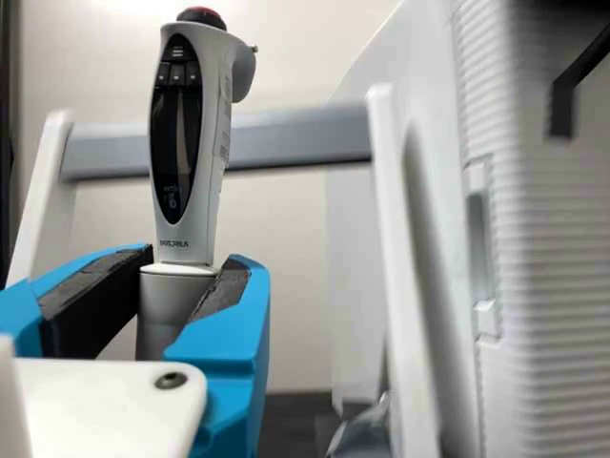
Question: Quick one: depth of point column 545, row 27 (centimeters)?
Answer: Point column 545, row 27 sits about 24.7 cm away.

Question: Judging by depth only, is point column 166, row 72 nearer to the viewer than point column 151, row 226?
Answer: Yes

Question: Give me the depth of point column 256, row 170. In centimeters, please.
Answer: 32.9 cm or so.

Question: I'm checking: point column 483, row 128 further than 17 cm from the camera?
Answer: Yes

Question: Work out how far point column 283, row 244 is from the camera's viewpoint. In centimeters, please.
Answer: The depth is 98.8 cm.

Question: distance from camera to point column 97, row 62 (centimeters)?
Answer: Somewhere near 103.0 cm.

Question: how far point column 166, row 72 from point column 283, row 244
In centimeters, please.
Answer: Estimated: 87.0 cm.

